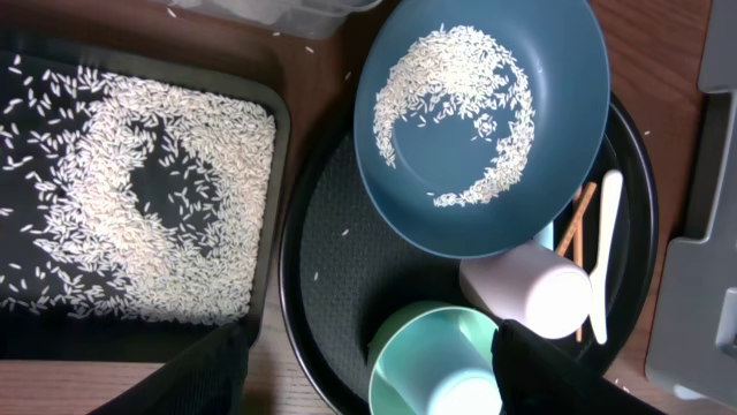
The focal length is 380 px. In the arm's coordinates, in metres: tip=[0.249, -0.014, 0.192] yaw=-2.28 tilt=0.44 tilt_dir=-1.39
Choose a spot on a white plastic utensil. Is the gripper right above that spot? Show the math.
White plastic utensil: pixel (613, 178)
Spot straight below the gripper: (297, 223)
Gap right in the picture ~ 0.291 m
Gap up in the picture ~ 0.034 m
Picture right, in the arm's axes = (cos(yaw), sin(yaw)) = (cos(-2.28), sin(-2.28)) = (-0.651, -0.759)
Picture up, in the arm's axes = (-sin(yaw), cos(yaw)) = (0.759, -0.651)
Move = gap right * picture right + gap up * picture up = 0.291 * (-0.651, -0.759) + 0.034 * (0.759, -0.651) = (-0.164, -0.243) m
Target = tip + move = (0.249, -0.014) + (-0.164, -0.243) = (0.085, -0.257) m
Distance to move = sqrt((-0.164)**2 + (-0.243)**2) = 0.293 m
Lined up (within 0.02 m)? 0.293 >= 0.02, so no
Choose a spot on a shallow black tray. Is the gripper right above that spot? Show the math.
Shallow black tray: pixel (377, 274)
Spot straight below the gripper: (297, 223)
Gap right in the picture ~ 0.064 m
Gap up in the picture ~ -0.045 m
Picture right, in the arm's axes = (cos(yaw), sin(yaw)) = (cos(-2.28), sin(-2.28)) = (-0.651, -0.759)
Picture up, in the arm's axes = (-sin(yaw), cos(yaw)) = (0.759, -0.651)
Move = gap right * picture right + gap up * picture up = 0.064 * (-0.651, -0.759) + (-0.045) * (0.759, -0.651) = (-0.076, -0.019) m
Target = tip + move = (0.249, -0.014) + (-0.076, -0.019) = (0.173, -0.033) m
Distance to move = sqrt((-0.076)**2 + (-0.019)**2) = 0.078 m
Lined up (within 0.02 m)? 0.078 >= 0.02, so no
